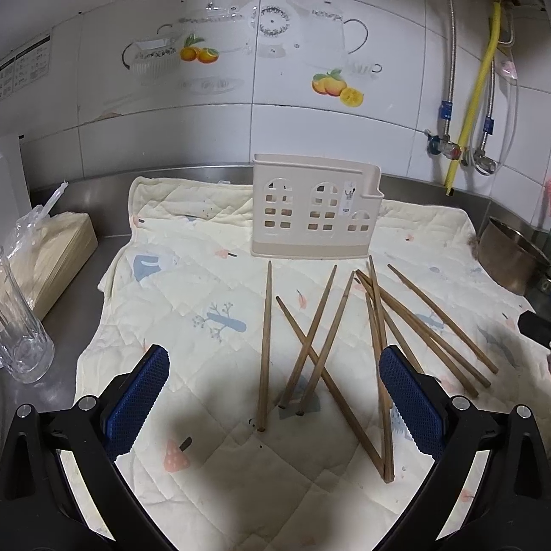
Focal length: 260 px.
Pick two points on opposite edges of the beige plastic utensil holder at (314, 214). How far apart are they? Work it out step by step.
Physical size ≈ 15.5 cm
Edges: (315, 259), (319, 157)
Size in pixels = √((319 - 315)² + (259 - 157)²) = 102 px
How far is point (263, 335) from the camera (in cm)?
26.7
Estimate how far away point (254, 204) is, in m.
0.345
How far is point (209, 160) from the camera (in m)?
0.418
